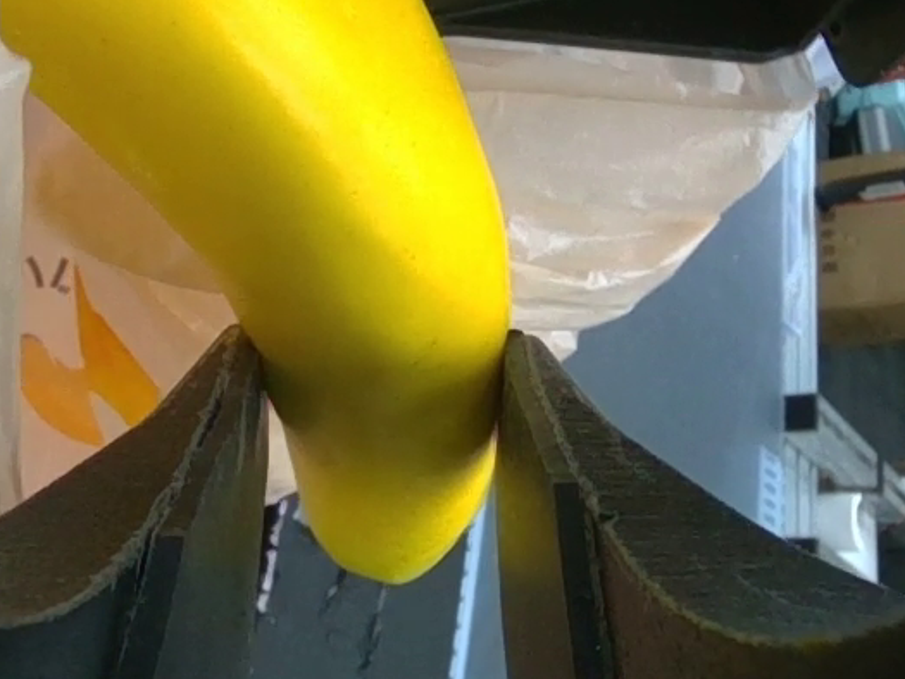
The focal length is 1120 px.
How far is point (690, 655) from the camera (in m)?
0.054
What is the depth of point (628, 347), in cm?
66.1
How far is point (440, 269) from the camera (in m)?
0.117
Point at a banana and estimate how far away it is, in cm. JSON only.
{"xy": [307, 130], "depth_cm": 10.2}
